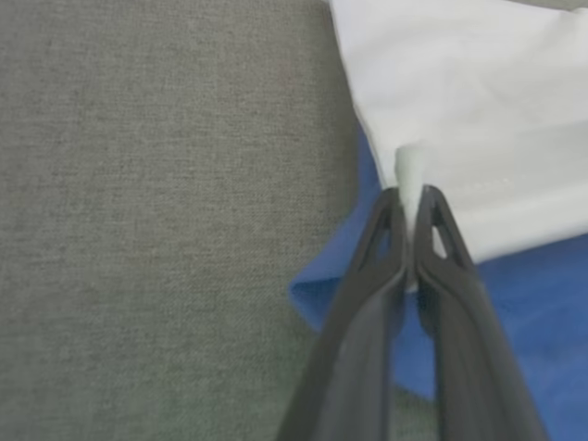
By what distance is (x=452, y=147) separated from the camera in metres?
0.160

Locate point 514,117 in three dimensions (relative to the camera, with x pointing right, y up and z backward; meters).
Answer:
(0.095, 0.044, -0.177)

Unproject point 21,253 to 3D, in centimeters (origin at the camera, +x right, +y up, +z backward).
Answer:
(-7.9, -0.9, -15.3)

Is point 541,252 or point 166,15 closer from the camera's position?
point 541,252

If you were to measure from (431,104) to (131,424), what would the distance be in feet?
0.483

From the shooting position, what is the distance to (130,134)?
0.570 ft

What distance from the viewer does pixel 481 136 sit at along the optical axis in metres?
0.165

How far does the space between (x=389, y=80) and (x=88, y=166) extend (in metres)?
0.115

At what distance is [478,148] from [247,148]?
8.8 centimetres

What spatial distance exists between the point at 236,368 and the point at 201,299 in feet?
0.077

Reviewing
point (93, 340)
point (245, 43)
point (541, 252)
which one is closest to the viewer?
point (93, 340)

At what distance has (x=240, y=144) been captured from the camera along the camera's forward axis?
17.7cm

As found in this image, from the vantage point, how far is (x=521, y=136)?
0.536ft

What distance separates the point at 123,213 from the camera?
161 millimetres

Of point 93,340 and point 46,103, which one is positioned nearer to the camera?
point 93,340

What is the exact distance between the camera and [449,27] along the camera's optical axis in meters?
0.207

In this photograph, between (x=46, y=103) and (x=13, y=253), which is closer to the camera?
(x=13, y=253)

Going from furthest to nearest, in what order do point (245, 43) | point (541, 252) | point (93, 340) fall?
point (245, 43) → point (541, 252) → point (93, 340)

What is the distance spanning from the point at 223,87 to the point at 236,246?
7.0 centimetres

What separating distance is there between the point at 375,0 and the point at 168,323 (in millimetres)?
167

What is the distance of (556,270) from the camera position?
6.43 inches

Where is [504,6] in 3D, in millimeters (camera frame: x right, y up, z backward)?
(119, 124, -229)

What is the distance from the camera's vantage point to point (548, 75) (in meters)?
0.200
